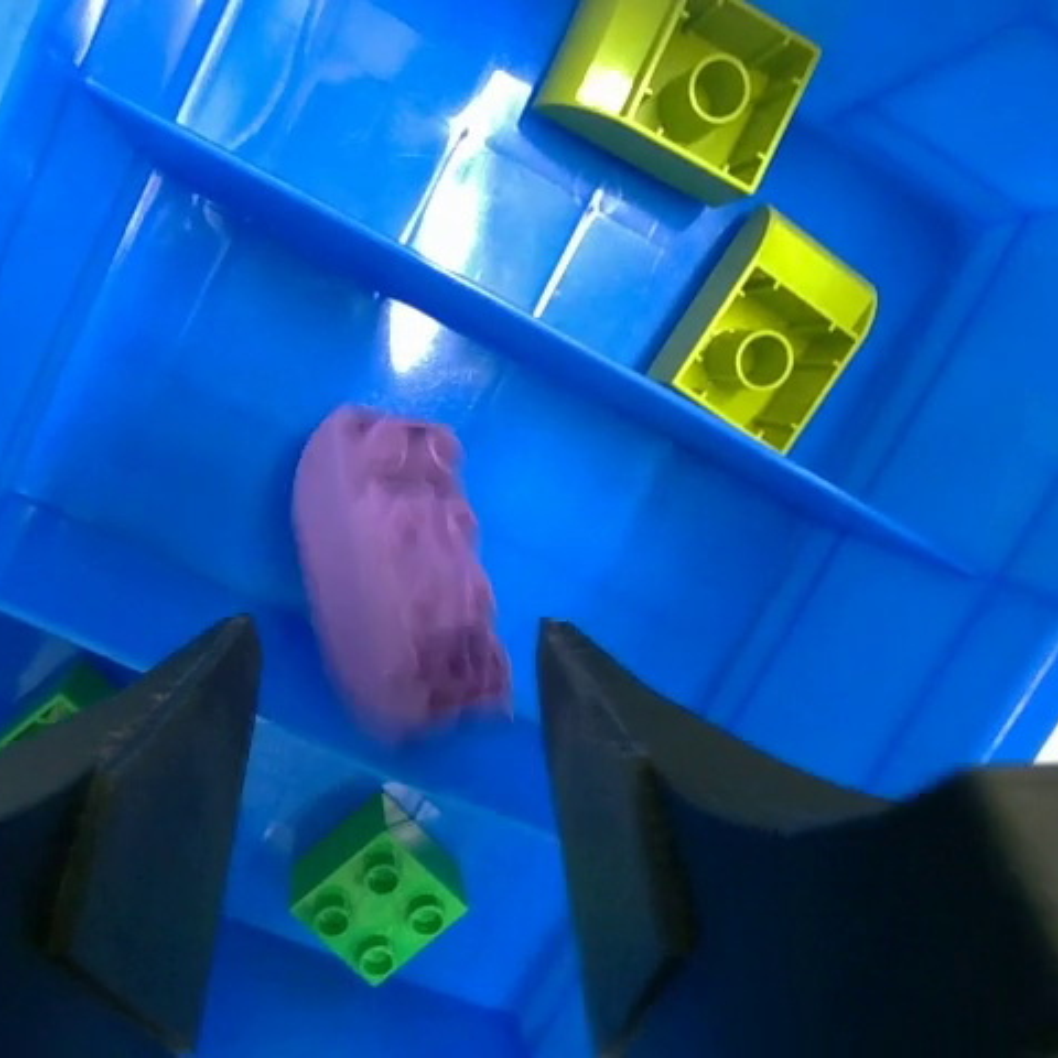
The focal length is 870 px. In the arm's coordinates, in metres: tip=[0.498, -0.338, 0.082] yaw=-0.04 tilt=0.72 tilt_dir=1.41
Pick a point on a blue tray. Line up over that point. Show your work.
Blue tray: pixel (177, 225)
Where the gripper would land: (391, 622)
Offset right in the image: about -0.042 m
Offset up in the image: about 0.077 m
Image right, in the arm's axes = (cos(yaw), sin(yaw)) = (cos(-0.04), sin(-0.04)) = (0.999, -0.040)
Image up, in the arm's axes = (-sin(yaw), cos(yaw)) = (0.040, 0.999)
Move = offset right * image right + offset up * image up = -0.042 * (0.999, -0.040) + 0.077 * (0.040, 0.999) = (-0.039, 0.079) m
Goal = tip + move = (0.498, -0.338) + (-0.039, 0.079) = (0.459, -0.259) m
Length of the move = sqrt((-0.039)^2 + 0.079^2) = 0.088 m
Lined up to begin with (within 0.02 m)? 0.088 >= 0.02, so no
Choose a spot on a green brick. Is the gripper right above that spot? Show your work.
Green brick: pixel (378, 891)
Where the gripper would land: (391, 622)
Offset right in the image: about -0.003 m
Offset up in the image: about -0.076 m
Image right, in the arm's axes = (cos(yaw), sin(yaw)) = (cos(-0.04), sin(-0.04)) = (0.999, -0.040)
Image up, in the arm's axes = (-sin(yaw), cos(yaw)) = (0.040, 0.999)
Move = offset right * image right + offset up * image up = -0.003 * (0.999, -0.040) + (-0.076) * (0.040, 0.999) = (-0.006, -0.076) m
Goal = tip + move = (0.498, -0.338) + (-0.006, -0.076) = (0.492, -0.414) m
Length of the move = sqrt((-0.006)^2 + (-0.076)^2) = 0.076 m
Lined up (within 0.02 m)? 0.076 >= 0.02, so no
